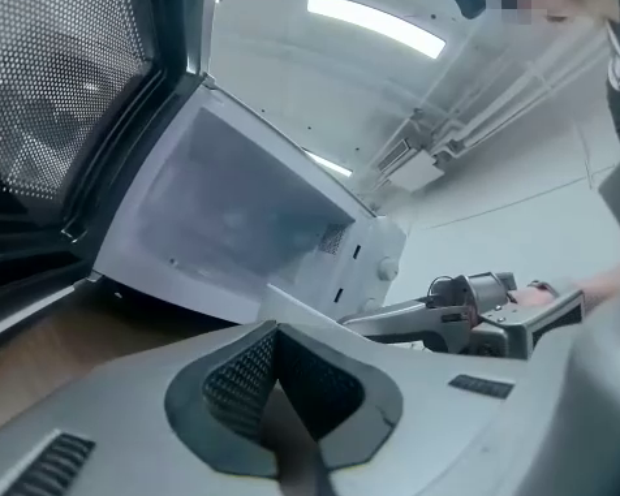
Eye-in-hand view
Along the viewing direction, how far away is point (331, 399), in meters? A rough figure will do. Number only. 0.07
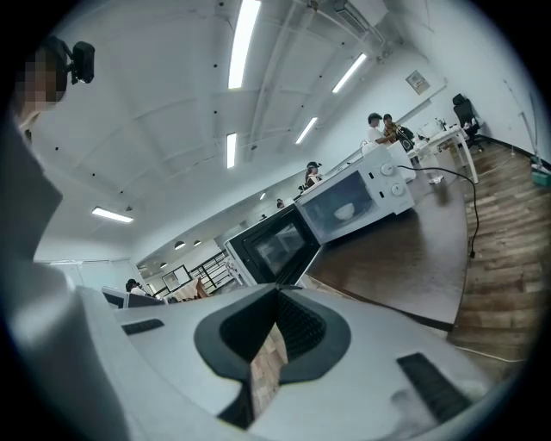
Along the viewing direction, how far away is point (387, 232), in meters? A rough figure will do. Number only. 0.34
